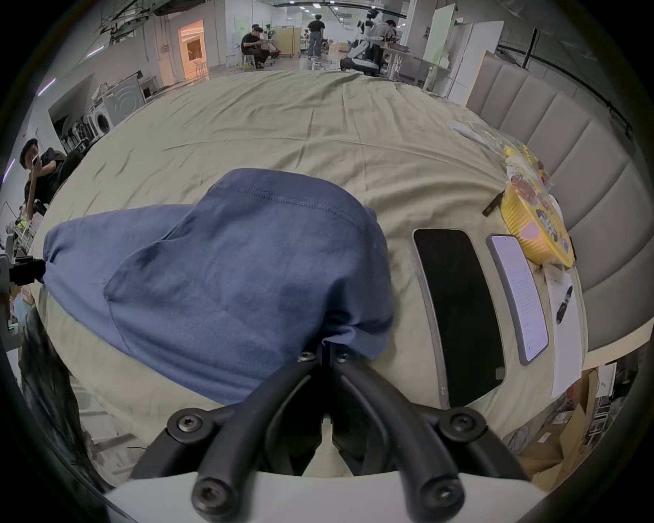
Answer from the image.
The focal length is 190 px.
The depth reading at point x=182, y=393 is 9.7 centimeters.
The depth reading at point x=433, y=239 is 16.5 centimeters.
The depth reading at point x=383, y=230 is 17.5 centimeters.
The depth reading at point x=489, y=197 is 22.5 centimeters.
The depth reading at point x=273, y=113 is 27.6 centimeters.
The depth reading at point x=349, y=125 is 26.8 centimeters.
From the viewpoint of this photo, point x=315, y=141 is 23.4 centimeters away.
